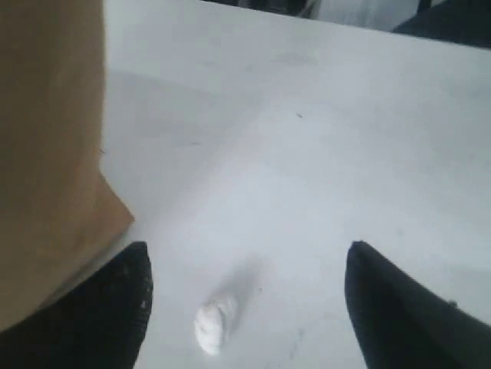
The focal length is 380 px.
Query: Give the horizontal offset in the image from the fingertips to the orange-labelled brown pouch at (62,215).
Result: Estimate: 8.1 centimeters left.
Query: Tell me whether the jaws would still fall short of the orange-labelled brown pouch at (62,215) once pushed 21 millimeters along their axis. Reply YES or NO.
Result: YES
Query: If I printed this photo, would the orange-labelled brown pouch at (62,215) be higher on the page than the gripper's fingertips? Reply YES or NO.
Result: YES.
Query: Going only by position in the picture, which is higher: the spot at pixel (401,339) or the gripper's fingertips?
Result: The gripper's fingertips are higher in the picture.
